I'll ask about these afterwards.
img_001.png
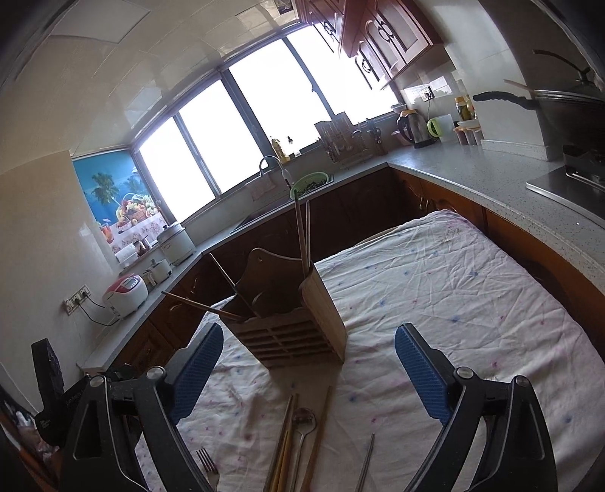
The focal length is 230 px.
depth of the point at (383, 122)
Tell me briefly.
About 5.0 feet from the camera.
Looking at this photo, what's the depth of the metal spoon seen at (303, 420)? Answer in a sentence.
Its depth is about 0.8 feet.
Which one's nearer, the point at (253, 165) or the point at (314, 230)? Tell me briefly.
the point at (314, 230)
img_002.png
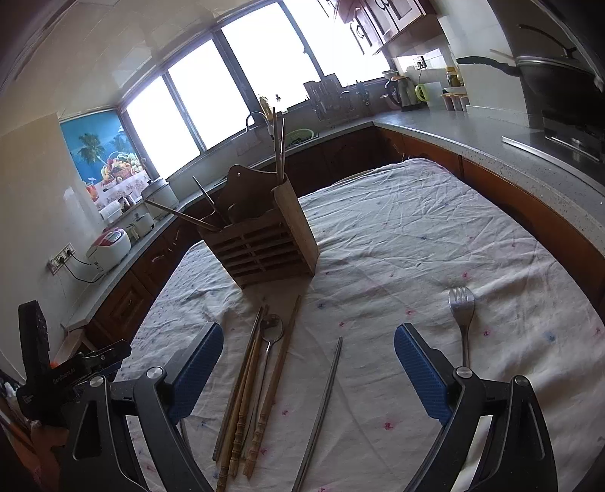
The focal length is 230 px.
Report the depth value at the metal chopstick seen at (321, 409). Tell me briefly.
0.6 feet, roughly.
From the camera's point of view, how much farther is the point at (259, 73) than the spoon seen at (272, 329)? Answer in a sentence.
Depth difference is 4.3 feet.
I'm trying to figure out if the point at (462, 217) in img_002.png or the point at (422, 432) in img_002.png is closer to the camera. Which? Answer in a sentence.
I'd say the point at (422, 432) in img_002.png.
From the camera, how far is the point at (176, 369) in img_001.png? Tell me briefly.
Roughly 0.2 feet from the viewpoint.
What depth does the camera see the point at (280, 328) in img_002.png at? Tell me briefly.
0.9 feet or so.
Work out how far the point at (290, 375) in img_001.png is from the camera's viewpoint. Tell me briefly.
Roughly 1.1 feet from the viewpoint.
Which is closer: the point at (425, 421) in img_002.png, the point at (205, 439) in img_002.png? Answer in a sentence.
The point at (425, 421) in img_002.png is nearer.
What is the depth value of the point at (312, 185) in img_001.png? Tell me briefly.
Roughly 5.3 feet.
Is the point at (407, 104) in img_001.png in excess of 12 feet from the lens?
nope
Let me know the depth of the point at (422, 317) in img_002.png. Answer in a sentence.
Its depth is about 0.7 feet.
